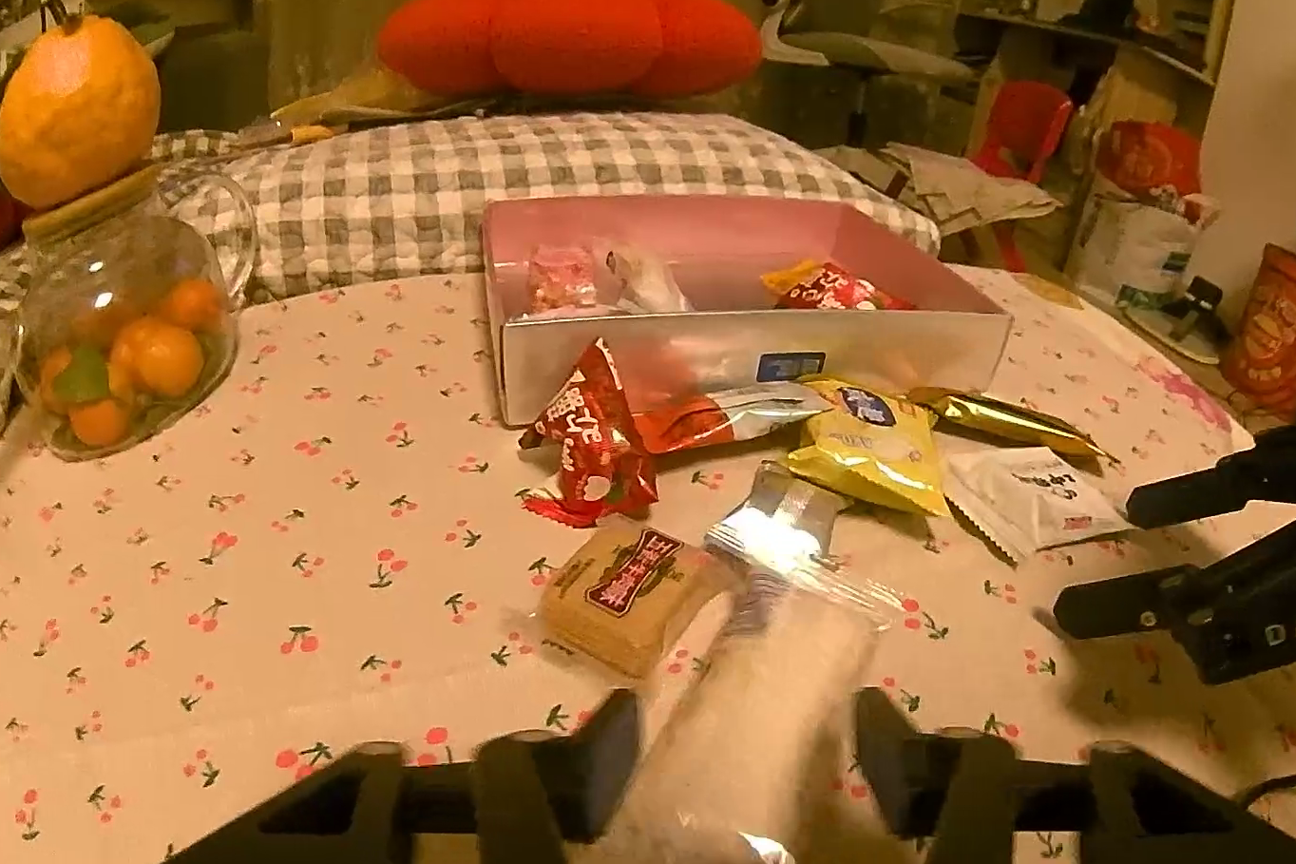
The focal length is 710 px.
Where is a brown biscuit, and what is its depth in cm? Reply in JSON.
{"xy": [624, 597], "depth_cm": 19.7}
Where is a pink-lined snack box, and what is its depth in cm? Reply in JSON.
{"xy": [752, 350], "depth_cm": 29.7}
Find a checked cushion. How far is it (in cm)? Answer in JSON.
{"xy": [562, 179], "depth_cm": 41.7}
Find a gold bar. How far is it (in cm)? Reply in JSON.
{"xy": [1014, 426], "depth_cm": 30.7}
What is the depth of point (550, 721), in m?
0.18
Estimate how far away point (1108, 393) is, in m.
0.39
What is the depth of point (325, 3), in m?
1.25
